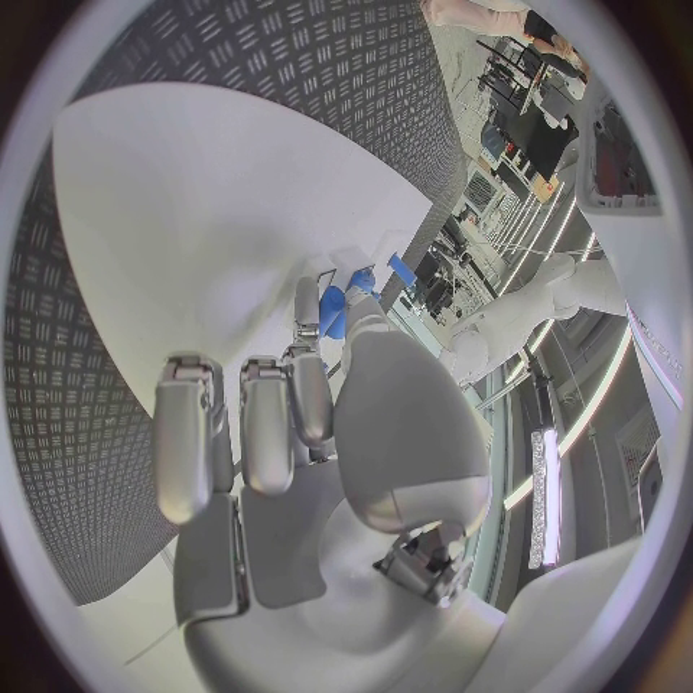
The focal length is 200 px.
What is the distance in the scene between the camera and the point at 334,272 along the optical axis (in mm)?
142

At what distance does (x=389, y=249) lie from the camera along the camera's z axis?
0.775ft

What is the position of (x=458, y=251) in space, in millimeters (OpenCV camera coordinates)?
(485, -308, 679)

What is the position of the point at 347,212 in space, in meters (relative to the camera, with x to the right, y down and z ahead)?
(0.005, -0.075, 0.125)

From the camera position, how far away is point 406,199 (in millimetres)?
185

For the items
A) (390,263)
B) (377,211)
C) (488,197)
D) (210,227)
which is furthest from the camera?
(488,197)

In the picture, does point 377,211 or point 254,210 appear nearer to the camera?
point 254,210

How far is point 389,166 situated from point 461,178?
0.40 m

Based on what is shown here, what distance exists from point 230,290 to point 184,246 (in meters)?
0.03

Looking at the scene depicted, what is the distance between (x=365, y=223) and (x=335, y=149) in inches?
2.97

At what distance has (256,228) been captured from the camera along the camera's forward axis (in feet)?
0.26

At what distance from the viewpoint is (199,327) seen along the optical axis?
8.5 cm

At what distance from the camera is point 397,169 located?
0.13m

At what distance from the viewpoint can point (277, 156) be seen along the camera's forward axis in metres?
0.06

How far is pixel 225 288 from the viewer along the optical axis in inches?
3.38

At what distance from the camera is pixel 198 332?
0.09 meters

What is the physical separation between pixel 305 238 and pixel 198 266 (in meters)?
0.06

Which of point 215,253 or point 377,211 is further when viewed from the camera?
point 377,211

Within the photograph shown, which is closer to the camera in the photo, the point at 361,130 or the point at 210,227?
the point at 210,227

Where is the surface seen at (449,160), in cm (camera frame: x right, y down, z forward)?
(16.1, -21.8, 21.1)

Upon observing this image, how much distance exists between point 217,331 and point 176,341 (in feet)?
0.08

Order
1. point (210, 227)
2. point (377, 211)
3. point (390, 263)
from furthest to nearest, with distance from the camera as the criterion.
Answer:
point (390, 263), point (377, 211), point (210, 227)
